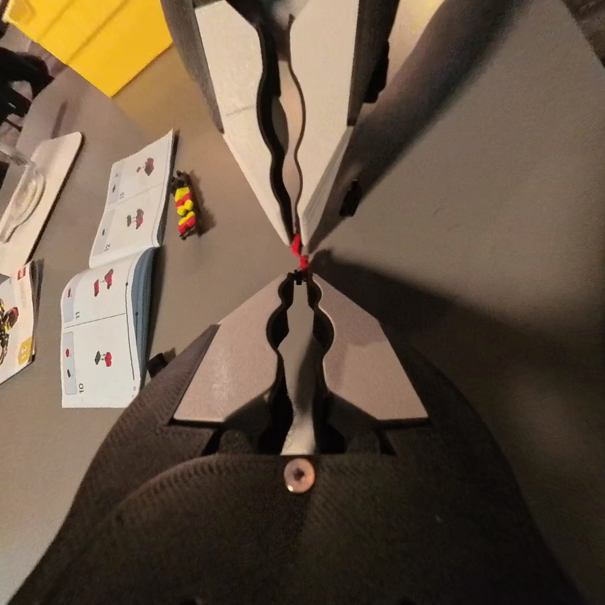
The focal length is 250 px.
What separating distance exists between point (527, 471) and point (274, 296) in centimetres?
12.1

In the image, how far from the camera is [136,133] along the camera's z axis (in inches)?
12.01

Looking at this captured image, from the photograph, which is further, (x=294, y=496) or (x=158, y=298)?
(x=158, y=298)

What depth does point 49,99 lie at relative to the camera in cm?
49.3

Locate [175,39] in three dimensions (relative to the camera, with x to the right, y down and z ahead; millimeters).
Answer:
(-52, -109, 105)

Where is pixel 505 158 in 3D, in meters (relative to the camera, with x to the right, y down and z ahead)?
(0.104, -0.074, 0.130)

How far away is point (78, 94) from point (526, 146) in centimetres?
63.5

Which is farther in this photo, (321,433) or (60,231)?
(60,231)

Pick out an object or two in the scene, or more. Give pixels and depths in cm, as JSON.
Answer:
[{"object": "open instruction booklet", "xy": [104, 294], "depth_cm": 21.2}, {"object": "yellow bin", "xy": [91, 39], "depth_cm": 30.2}, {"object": "grey table", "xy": [475, 196], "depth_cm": 13.1}]

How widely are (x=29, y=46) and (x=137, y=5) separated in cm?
568.4

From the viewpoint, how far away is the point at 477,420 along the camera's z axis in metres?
0.064

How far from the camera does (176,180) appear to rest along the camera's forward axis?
0.224m

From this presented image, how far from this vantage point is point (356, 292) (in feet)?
0.472

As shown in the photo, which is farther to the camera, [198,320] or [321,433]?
[198,320]

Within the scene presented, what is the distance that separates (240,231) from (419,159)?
12.7 centimetres

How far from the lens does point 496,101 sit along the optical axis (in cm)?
13.9

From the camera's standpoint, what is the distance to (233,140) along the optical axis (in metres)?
0.122

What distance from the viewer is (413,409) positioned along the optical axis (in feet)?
0.219
